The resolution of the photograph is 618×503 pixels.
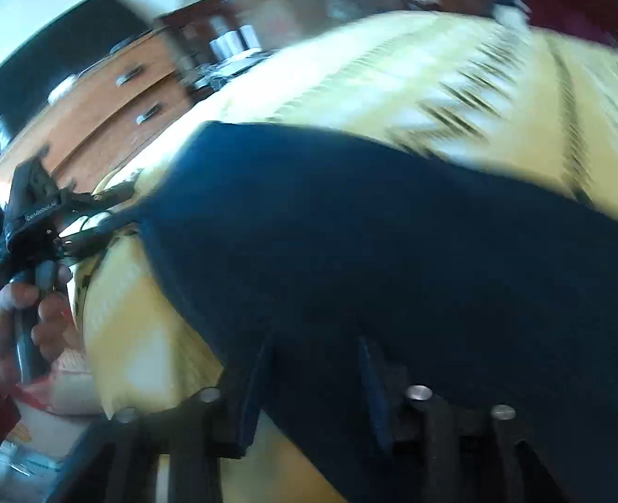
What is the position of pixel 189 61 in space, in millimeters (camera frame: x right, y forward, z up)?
(-632, 1176, 1009)

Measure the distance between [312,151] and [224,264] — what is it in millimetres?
113

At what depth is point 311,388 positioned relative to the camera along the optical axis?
0.11 m

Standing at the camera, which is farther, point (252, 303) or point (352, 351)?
point (252, 303)

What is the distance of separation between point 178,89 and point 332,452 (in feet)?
4.08

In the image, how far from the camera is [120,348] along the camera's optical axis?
0.15m

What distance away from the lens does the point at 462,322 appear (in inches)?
4.18

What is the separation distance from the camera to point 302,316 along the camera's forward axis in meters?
0.13

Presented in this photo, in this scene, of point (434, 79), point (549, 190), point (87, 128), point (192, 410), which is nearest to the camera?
point (192, 410)

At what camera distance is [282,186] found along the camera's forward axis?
0.653 feet

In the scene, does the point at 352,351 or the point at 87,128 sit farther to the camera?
the point at 87,128

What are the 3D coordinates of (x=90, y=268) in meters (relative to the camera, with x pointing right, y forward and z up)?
(-0.205, 0.213, -0.012)

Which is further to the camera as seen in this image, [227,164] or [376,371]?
[227,164]

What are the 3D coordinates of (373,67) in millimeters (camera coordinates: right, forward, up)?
(86, 328, 254)

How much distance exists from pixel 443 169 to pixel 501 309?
9.7 centimetres

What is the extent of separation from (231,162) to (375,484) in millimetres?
251

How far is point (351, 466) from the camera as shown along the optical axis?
0.285 ft

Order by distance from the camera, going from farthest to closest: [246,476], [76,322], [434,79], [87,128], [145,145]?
[145,145] > [87,128] > [434,79] > [76,322] > [246,476]

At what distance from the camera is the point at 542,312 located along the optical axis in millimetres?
96

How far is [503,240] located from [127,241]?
0.28 meters

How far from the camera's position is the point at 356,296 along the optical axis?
0.13 m

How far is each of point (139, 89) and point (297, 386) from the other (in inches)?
45.59

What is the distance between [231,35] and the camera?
1.20 meters
